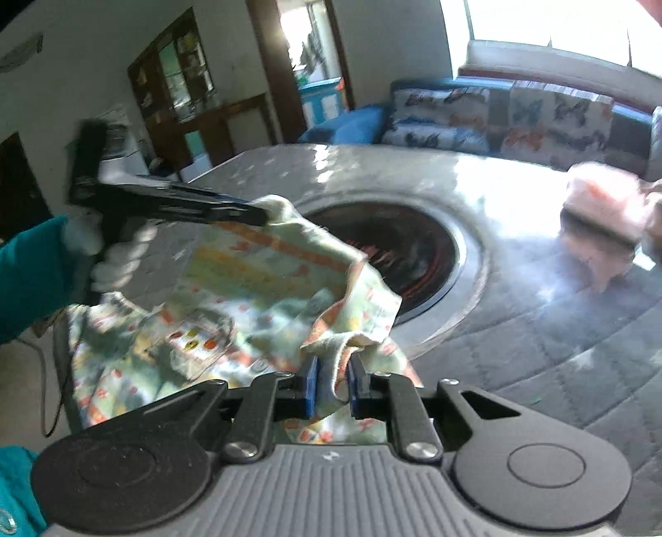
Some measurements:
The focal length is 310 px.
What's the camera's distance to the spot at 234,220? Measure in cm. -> 26 centimeters
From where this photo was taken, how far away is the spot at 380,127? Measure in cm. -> 166 centimeters
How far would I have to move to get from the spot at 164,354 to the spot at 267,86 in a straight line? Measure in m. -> 2.84 meters
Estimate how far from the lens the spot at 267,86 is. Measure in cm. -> 232 centimeters
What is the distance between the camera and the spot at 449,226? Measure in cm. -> 33 centimeters
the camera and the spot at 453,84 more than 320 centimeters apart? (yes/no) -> no
